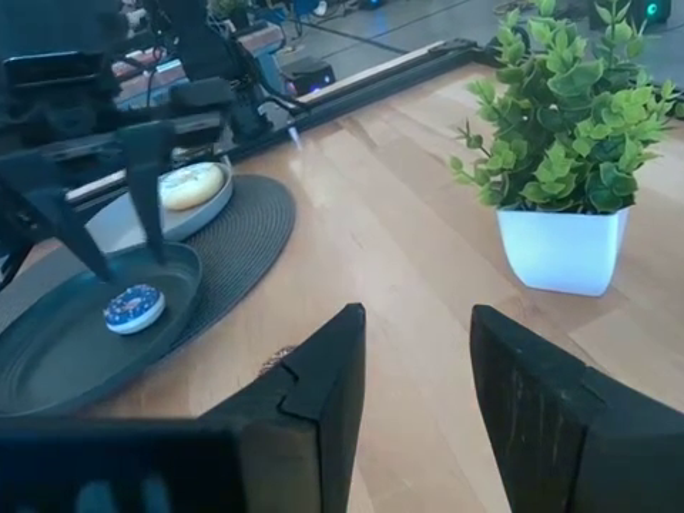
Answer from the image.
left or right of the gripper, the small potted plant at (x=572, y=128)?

Right.

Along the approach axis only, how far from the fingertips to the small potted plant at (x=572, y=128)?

0.14 m.

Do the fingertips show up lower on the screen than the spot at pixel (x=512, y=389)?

No.

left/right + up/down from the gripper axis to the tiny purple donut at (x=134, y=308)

Left: 0.21 m / down: 0.12 m.

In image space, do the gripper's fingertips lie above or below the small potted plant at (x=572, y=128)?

Below.

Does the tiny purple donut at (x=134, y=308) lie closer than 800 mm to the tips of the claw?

Yes.

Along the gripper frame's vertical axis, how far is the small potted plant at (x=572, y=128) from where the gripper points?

Up: 0.03 m.

